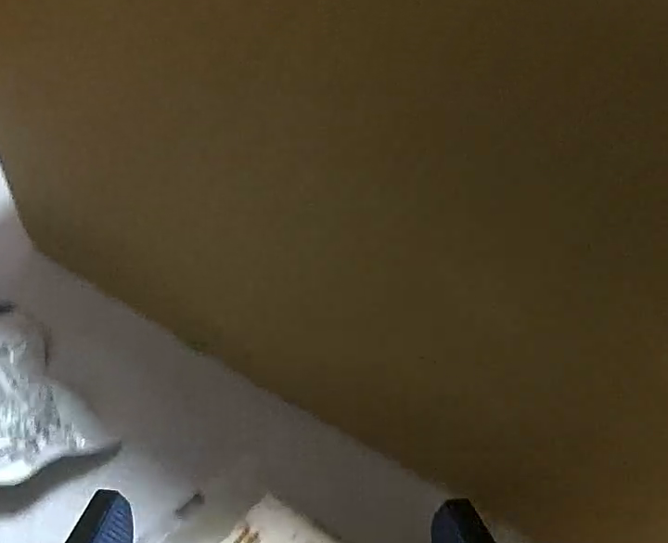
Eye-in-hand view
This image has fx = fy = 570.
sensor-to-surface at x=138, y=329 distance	17 centimeters
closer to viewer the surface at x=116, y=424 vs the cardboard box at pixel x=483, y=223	The cardboard box at pixel x=483, y=223
